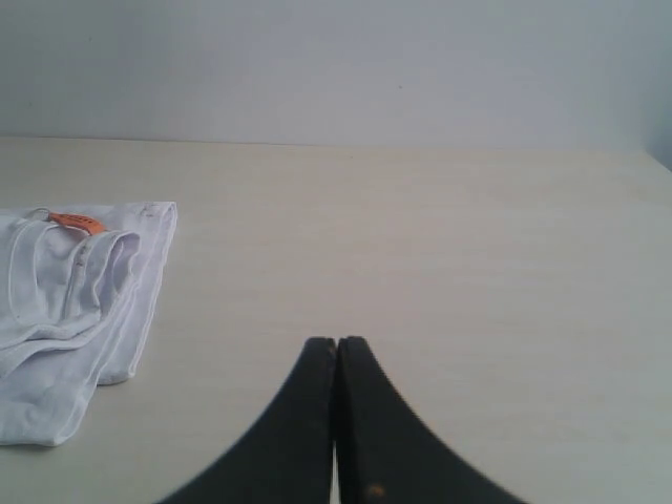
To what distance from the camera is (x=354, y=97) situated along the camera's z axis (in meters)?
0.640

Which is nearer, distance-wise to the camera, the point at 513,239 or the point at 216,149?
the point at 513,239

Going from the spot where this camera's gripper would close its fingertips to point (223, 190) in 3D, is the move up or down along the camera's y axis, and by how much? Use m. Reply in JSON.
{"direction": "up", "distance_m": 0.076}

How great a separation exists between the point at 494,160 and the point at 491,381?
378 mm

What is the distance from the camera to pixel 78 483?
272 millimetres

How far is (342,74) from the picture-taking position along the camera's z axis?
623mm

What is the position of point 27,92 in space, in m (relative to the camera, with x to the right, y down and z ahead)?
(-0.366, -0.167, 0.624)

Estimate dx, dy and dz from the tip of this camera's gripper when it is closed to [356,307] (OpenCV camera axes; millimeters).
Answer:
(18, 27, 284)

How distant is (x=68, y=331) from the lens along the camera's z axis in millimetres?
364

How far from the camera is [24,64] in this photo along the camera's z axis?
60.4 cm

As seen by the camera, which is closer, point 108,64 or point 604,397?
point 604,397

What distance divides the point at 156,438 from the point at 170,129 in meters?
0.450

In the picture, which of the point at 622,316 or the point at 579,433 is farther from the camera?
the point at 622,316

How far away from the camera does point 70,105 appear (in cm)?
63.5

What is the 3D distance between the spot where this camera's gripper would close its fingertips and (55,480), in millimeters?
232

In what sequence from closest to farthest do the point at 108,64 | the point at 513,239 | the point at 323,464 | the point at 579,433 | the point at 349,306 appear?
the point at 323,464 < the point at 579,433 < the point at 349,306 < the point at 513,239 < the point at 108,64

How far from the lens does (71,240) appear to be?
44.2cm

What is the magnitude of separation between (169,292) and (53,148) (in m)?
0.333

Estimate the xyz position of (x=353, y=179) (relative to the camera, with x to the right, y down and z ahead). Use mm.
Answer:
(22, -61, 592)

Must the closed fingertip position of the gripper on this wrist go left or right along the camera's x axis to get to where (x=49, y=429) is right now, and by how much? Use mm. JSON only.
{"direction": "left", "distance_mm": 161}

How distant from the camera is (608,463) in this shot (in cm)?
30.1

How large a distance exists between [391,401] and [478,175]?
564 millimetres

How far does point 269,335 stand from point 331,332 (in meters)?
0.045

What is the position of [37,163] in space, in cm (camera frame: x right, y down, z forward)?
(-33.2, -7.7, 58.5)

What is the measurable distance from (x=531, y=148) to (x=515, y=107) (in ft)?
0.224

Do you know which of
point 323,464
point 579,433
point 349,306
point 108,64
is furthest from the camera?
point 108,64

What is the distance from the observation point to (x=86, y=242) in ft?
1.406
